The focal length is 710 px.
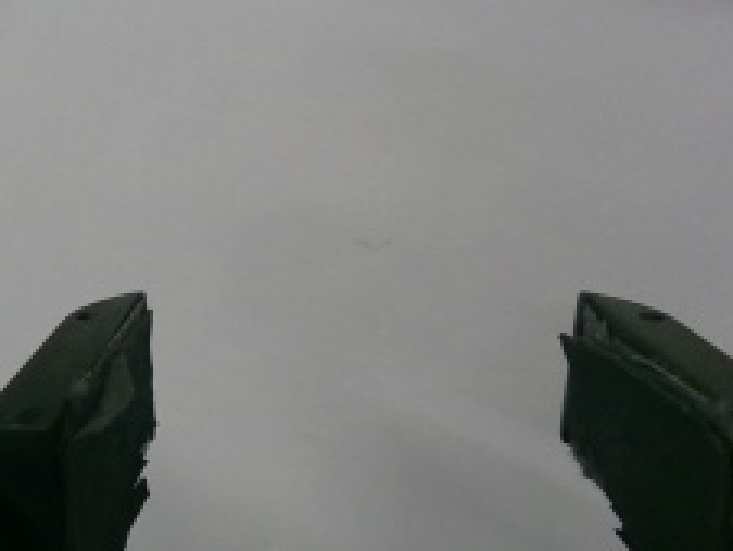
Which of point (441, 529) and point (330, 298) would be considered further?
point (330, 298)

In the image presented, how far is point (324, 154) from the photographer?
199 millimetres

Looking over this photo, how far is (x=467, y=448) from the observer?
0.161 meters

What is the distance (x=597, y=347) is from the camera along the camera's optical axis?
0.095 metres

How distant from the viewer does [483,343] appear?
0.169 m

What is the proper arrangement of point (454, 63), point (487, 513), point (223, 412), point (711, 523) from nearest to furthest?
1. point (711, 523)
2. point (487, 513)
3. point (223, 412)
4. point (454, 63)

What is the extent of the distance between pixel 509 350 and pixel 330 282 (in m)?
0.048

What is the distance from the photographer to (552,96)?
0.623 feet

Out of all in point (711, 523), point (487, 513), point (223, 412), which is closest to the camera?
point (711, 523)

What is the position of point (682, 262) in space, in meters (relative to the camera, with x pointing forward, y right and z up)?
(0.167, 0.071, 0.003)

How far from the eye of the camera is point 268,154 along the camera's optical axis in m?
0.203

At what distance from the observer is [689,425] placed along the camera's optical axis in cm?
7.5

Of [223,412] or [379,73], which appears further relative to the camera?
[379,73]

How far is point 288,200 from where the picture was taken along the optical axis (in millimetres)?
196

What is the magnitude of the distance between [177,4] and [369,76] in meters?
0.077

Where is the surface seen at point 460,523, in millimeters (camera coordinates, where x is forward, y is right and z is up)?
(155, 20, -54)

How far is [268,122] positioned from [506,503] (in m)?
0.123

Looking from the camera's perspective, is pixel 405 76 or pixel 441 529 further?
pixel 405 76

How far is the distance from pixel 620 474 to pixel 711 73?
5.11 inches

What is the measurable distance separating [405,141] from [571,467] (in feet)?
0.305

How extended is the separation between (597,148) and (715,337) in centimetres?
5.3

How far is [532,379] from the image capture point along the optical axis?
0.537 ft

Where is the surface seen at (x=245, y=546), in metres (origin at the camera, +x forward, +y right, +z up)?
(0.162, -0.028, -0.064)
